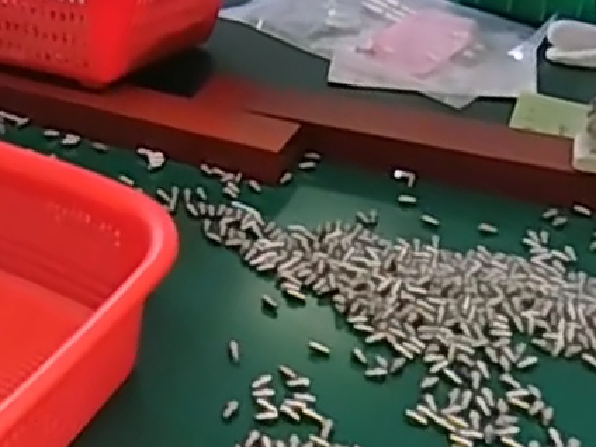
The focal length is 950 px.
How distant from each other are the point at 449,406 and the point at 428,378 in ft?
0.060

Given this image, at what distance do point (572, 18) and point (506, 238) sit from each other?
0.288 meters

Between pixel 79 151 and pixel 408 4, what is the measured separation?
32.4cm

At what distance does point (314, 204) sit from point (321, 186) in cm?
2.0

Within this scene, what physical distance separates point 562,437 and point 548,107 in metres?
0.304

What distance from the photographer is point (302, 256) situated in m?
0.508

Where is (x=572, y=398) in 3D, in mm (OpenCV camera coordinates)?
(121, 77, 435)

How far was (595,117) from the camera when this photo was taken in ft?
1.801

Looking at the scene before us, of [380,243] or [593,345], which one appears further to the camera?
[380,243]

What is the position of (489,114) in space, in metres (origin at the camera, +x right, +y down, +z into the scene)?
(0.129, -0.074, 0.652)

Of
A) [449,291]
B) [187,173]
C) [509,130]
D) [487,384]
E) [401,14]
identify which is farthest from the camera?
[401,14]

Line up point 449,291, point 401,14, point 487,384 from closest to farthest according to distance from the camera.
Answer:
1. point 487,384
2. point 449,291
3. point 401,14

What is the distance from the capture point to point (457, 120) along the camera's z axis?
25.06 inches

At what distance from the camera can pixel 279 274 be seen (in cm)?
49.7

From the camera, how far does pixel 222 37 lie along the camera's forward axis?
733mm

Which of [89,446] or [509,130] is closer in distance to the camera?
[89,446]

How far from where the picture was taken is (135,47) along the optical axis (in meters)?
0.595

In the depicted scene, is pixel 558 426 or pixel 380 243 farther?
pixel 380 243

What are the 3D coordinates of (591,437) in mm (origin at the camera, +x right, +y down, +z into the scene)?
(123, 90, 416)

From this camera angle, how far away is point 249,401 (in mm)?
422

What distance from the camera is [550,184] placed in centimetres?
56.7

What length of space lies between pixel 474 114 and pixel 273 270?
0.728ft

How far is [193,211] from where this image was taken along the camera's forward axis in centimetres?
54.0
